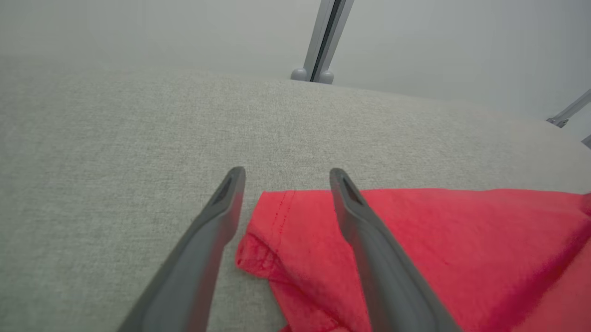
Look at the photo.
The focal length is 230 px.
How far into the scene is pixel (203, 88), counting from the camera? I'd say 9.2 in.
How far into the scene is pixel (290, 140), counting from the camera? I'd say 7.8 in.
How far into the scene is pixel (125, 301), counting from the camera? I'd say 4.1 in.
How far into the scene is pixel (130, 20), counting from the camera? I'd say 17.0 in.
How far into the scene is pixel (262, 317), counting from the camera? I'd say 4.3 in.
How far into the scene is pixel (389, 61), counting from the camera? I'd say 23.5 in.
